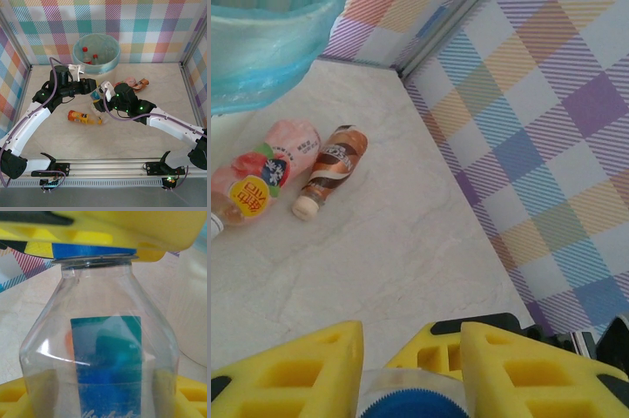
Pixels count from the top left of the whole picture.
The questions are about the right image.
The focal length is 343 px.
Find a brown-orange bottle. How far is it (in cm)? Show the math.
Position in the image: (329, 166)
Edge pixels: (314, 164), (342, 183)
Span in pixels = √((342 − 314)² + (183 − 164)²) = 34 px
True span ≈ 4.7 cm
Depth = focal length × true span ÷ span in pixels = 343 × 4.7 ÷ 34 = 47.4 cm
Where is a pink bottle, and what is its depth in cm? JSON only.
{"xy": [250, 179], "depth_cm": 36.9}
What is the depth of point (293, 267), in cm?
42.7
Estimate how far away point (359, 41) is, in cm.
69.8
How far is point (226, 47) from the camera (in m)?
0.14
